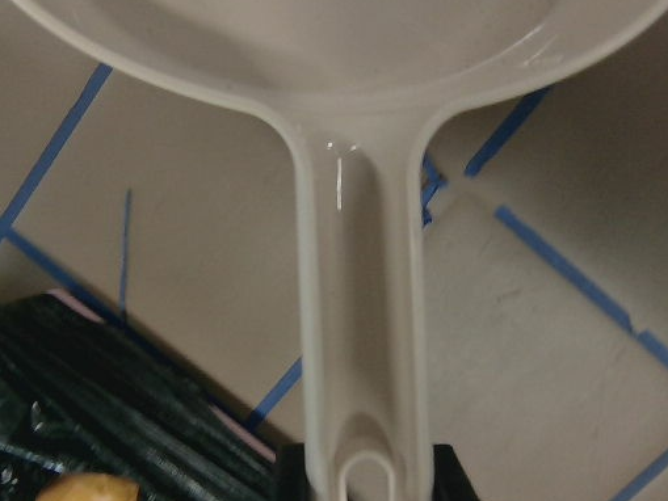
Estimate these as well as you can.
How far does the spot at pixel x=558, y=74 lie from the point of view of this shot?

about 0.177 meters

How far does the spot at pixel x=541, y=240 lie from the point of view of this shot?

about 0.411 meters

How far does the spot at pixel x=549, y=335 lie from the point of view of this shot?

about 0.422 meters

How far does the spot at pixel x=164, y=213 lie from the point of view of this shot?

about 0.435 meters

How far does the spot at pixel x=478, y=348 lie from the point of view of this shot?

about 0.429 meters

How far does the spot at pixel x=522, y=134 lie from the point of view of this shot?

about 0.400 meters

